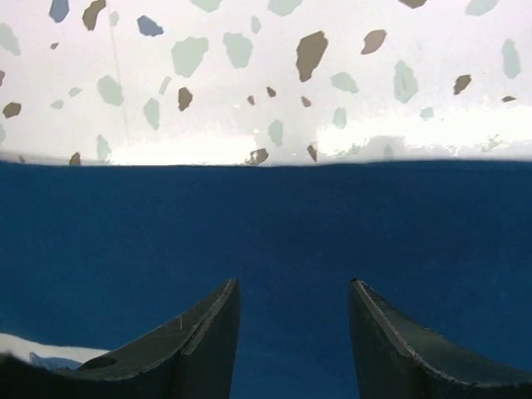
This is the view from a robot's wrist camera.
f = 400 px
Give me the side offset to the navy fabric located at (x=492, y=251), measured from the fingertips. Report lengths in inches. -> It comes to 4.1 in right.
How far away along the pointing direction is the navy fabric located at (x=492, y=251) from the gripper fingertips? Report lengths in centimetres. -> Looks like 4.9 cm.
